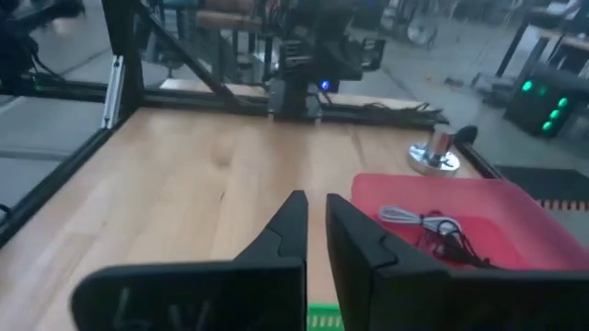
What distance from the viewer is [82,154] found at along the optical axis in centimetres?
49.4

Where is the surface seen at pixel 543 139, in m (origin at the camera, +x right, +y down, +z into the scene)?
(2.532, -0.275, 3.048)

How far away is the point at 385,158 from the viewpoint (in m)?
0.601

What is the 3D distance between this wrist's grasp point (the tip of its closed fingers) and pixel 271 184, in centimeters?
38.6

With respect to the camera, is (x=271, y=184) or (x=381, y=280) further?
(x=271, y=184)

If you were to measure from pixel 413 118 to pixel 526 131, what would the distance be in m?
3.282

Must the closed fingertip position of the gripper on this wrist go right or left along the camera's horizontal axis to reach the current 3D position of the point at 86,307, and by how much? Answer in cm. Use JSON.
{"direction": "left", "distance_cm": 3.6}

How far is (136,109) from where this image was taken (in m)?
0.651

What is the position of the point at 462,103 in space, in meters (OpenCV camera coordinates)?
(2.061, -0.778, 3.704)

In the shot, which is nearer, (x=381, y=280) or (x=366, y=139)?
(x=381, y=280)

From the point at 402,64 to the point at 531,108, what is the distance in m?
2.070

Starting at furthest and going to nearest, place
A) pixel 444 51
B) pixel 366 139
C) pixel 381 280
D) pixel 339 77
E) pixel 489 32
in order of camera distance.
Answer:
pixel 444 51 → pixel 489 32 → pixel 366 139 → pixel 339 77 → pixel 381 280

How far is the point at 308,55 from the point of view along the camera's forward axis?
472 millimetres

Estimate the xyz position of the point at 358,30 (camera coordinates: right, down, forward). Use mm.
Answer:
(100, -217, 481)

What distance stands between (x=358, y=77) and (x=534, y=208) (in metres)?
0.307

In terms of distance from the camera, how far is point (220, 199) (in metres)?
0.448

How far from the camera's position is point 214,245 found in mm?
375

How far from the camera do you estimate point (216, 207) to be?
0.432 m

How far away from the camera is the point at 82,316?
37mm

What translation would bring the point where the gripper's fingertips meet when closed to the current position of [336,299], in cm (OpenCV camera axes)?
(3.4, 12.9, 22.4)

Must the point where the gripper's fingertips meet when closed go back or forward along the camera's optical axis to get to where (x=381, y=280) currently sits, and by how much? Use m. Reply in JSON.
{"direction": "back", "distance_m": 0.049}

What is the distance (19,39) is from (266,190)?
591mm

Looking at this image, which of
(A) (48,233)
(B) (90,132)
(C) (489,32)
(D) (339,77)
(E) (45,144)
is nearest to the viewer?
(A) (48,233)

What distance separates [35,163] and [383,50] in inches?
23.08

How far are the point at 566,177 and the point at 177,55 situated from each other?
295.0cm

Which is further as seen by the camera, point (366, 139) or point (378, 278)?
point (366, 139)

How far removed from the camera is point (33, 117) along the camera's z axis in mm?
582
